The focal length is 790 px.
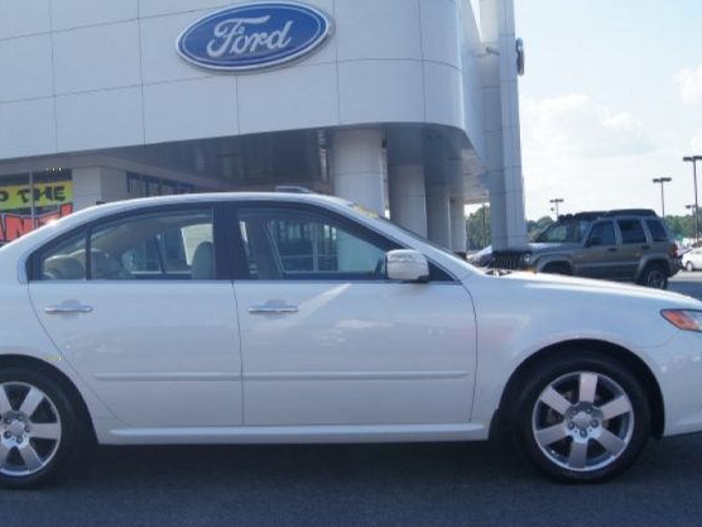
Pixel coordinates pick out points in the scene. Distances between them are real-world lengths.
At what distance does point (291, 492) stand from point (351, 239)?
1.48 metres

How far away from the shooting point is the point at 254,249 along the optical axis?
14.9 ft

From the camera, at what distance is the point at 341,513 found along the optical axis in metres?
4.04

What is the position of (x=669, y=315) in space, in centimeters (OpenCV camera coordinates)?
(178, 29, 452)

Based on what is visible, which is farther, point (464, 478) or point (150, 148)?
point (150, 148)

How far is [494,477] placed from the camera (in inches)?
181

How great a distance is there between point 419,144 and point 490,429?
14.9m

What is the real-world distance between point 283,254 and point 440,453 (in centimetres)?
170

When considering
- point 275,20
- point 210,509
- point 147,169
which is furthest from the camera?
point 147,169

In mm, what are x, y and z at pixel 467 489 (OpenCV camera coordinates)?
(649, 1261, 4389)

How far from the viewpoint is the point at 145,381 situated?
169 inches

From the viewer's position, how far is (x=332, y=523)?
3905 millimetres

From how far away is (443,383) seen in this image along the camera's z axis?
4.32 meters

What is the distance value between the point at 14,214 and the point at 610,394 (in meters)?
17.9

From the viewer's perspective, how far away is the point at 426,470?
15.6ft

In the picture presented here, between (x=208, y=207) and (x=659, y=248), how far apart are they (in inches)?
625

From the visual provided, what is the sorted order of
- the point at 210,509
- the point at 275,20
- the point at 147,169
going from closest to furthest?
the point at 210,509 → the point at 275,20 → the point at 147,169

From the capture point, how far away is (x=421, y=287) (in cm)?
440

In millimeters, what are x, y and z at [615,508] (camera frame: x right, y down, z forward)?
(1349, 1254, 4071)

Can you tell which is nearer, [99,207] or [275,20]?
[99,207]

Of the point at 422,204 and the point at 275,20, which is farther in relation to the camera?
the point at 422,204

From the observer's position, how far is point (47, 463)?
4.35m

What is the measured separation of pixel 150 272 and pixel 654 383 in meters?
2.92
